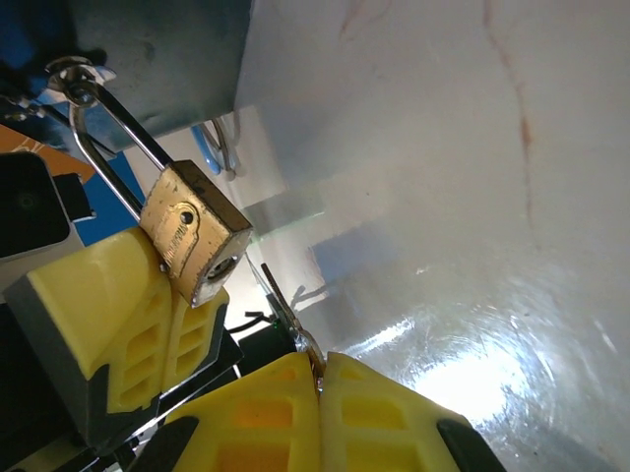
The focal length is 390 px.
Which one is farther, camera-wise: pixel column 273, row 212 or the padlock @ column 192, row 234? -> Pixel column 273, row 212, I'd say.
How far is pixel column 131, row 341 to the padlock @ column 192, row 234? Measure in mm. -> Roughly 37 mm.
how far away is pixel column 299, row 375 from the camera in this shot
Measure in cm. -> Approximately 8.0 cm.
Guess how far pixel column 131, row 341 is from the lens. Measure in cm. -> About 10.8 cm from the camera.
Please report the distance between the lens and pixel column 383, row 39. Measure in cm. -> Roughly 6.4 cm.
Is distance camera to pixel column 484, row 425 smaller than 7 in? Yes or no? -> Yes.
